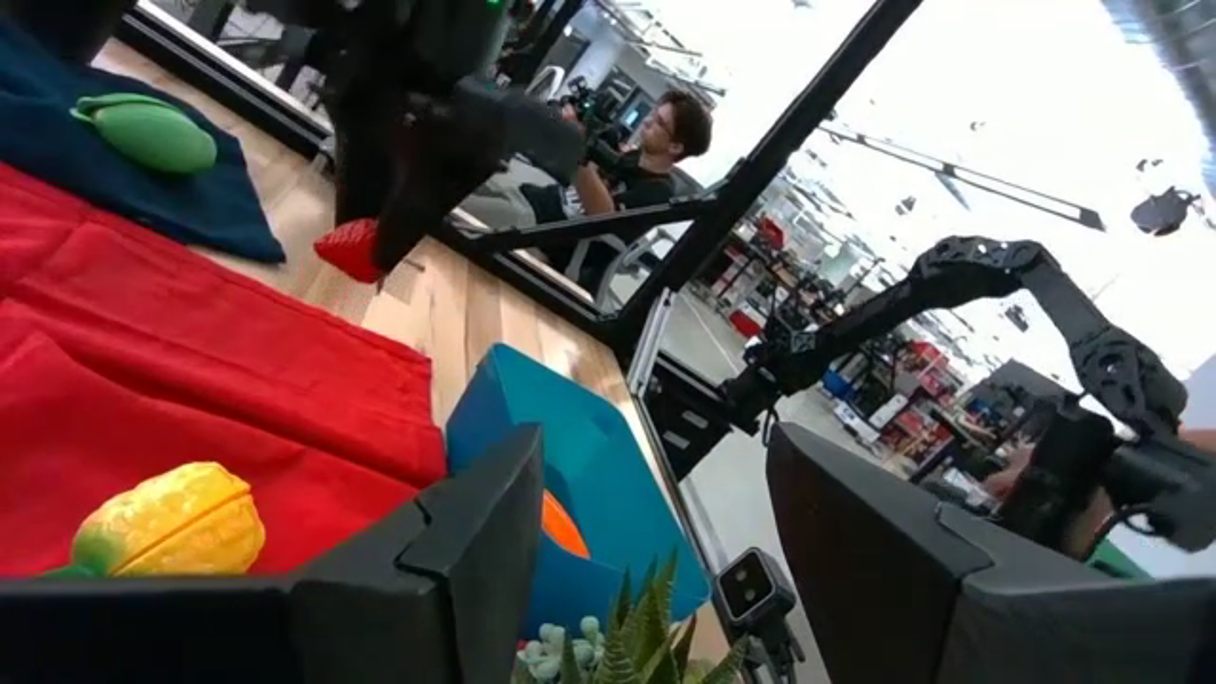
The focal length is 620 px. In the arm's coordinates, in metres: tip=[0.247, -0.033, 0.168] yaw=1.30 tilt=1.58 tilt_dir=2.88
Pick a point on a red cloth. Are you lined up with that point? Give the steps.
Red cloth: at (171, 367)
Spot straight below the gripper: below the picture
Gap right in the picture ~ -0.146 m
Gap up in the picture ~ 0.179 m
Picture right, in the arm's axes = (cos(yaw), sin(yaw)) = (cos(1.30), sin(1.30)) = (0.267, 0.964)
Picture up, in the arm's axes = (-sin(yaw), cos(yaw)) = (-0.964, 0.267)
Move = gap right * picture right + gap up * picture up = -0.146 * (0.267, 0.964) + 0.179 * (-0.964, 0.267) = (-0.212, -0.093) m
Target = tip + move = (0.247, -0.033) + (-0.212, -0.093) = (0.035, -0.126) m
Distance to move = sqrt((-0.212)**2 + (-0.093)**2) = 0.232 m
Lined up (within 0.02 m)? 0.232 >= 0.02, so no
